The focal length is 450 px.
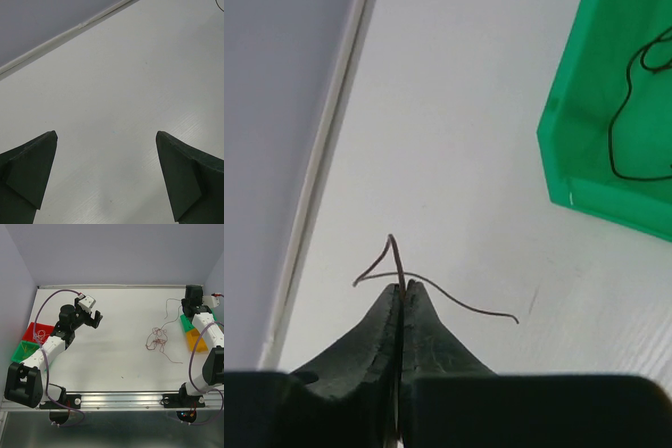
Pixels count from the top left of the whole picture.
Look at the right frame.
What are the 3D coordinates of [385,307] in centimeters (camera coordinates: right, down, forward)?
(-1.6, 2.2, 11.8)

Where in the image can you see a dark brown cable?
(447, 293)

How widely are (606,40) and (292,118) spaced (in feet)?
1.09

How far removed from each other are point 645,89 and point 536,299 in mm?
160

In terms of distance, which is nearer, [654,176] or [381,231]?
[654,176]

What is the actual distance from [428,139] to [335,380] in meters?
0.34

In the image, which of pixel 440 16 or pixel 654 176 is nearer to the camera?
pixel 654 176

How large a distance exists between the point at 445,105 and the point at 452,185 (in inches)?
2.75

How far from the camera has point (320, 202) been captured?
1.615 ft

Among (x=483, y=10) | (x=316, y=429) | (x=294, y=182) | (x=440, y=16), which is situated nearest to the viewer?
(x=316, y=429)

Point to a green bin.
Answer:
[660, 193]

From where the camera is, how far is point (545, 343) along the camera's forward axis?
33.3 cm

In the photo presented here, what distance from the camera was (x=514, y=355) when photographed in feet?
1.14

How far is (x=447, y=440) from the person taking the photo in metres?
0.03

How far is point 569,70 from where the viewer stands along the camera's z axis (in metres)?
0.24

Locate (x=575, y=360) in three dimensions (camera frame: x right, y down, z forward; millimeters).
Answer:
(90, 97, 320)

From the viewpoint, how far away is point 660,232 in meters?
0.26

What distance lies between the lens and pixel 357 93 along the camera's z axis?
0.45 m

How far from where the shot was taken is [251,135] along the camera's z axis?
1.446 ft
